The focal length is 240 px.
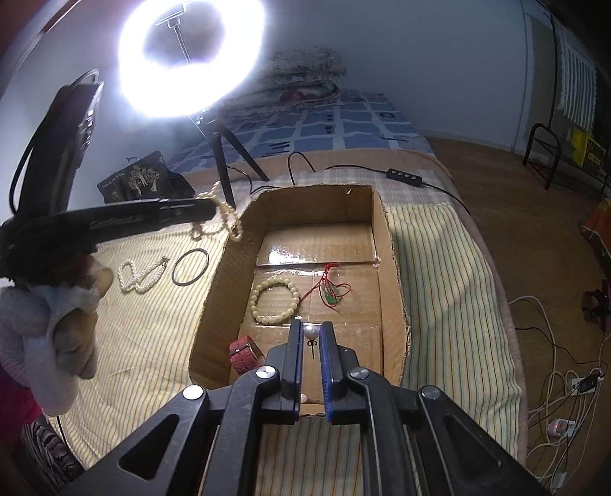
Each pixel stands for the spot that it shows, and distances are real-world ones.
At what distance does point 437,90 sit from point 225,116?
4.466 feet

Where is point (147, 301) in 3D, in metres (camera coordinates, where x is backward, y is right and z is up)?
(-0.302, -0.248, -0.057)

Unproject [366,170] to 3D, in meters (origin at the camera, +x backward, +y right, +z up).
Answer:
(-0.436, 0.121, 0.190)

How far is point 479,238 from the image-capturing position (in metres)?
0.302

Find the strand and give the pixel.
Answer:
[223, 216]

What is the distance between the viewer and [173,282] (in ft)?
1.057

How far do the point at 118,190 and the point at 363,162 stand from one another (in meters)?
0.570

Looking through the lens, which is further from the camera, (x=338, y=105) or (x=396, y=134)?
(x=338, y=105)

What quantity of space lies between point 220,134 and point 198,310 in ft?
1.034

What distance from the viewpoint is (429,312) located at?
0.227 metres

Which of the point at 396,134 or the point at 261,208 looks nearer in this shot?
the point at 261,208

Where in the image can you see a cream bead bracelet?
(273, 300)

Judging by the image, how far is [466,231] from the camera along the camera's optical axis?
285 millimetres

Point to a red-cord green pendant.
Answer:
(330, 292)

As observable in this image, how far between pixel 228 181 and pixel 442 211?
0.377m

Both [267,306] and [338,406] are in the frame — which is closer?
[338,406]

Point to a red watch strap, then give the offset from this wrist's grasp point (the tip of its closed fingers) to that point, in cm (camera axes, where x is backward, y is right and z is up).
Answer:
(244, 353), offset (-4.2, -5.0, -3.3)

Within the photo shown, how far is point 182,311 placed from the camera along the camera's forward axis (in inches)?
11.10

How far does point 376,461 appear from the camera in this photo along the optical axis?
3.8 centimetres

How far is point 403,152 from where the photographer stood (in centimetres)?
48.7

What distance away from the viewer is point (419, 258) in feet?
0.899

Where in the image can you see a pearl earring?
(311, 332)
